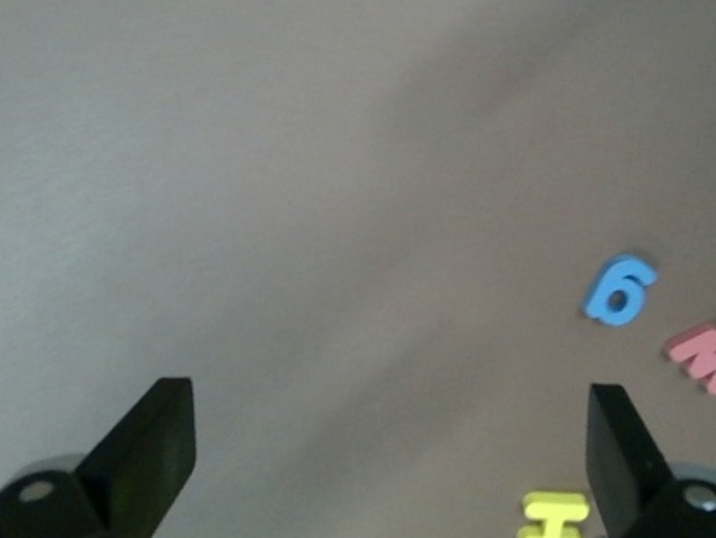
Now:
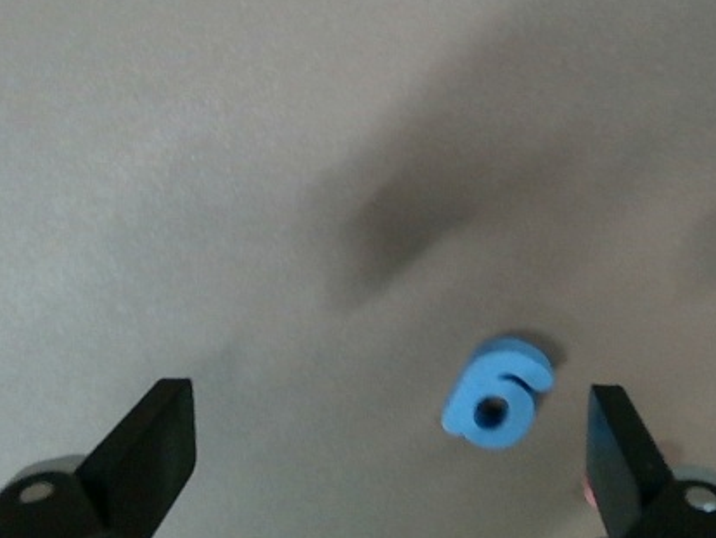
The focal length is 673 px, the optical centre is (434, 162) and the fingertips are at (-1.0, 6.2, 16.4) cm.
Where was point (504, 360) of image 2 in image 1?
[627, 266]
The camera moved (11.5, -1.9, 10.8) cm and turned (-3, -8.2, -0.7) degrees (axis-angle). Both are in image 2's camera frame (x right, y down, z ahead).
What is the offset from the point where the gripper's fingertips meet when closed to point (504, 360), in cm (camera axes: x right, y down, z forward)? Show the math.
Match in image 1: (627, 266)
Lens distortion: small
With the camera's turn undone = (627, 266) rotated by (3, 8.2, 0.7) degrees = (734, 238)
Parallax in x = 734 - 504 = 230 px
Pixels from centre = 734 - 434 = 300 px
Depth = (focal length · move right - pixels from centre · move ahead) / parallax = (673 · 11.5 - 300 · 10.8) / 230 = (7739.5 - 3240) / 230 = 4499.5 / 230 = 19.6 cm
Right of the camera = (x - centre x) · depth / focal length = (504 - 434) · 19.6 / 673 = 2.0 cm
Down from the camera = (y - centre y) · depth / focal length = (360 - 162) · 19.6 / 673 = 5.8 cm
From the fingertips = (right, down, depth) - fingertips = (2.0, 5.8, 19.6) - (-1.0, 6.2, 16.4) = (3.0, -0.4, 3.2) cm
Between the fingers? no
